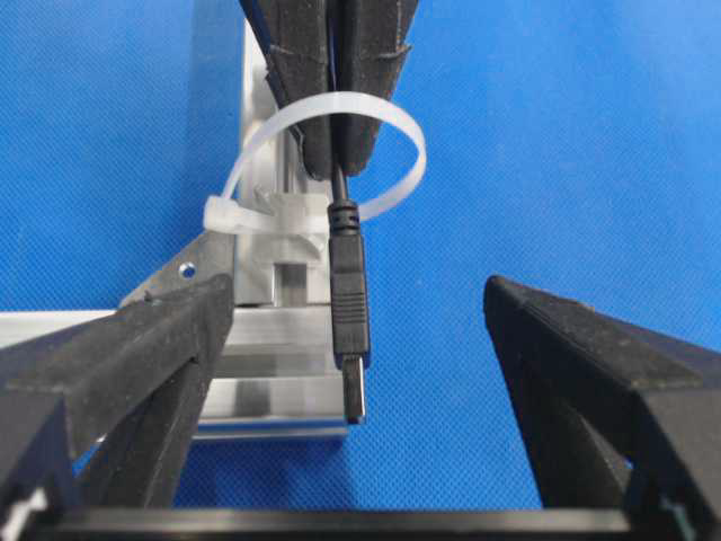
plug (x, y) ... (350, 303)
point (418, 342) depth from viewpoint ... 20.7 cm
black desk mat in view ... N
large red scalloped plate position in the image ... no large red scalloped plate in view
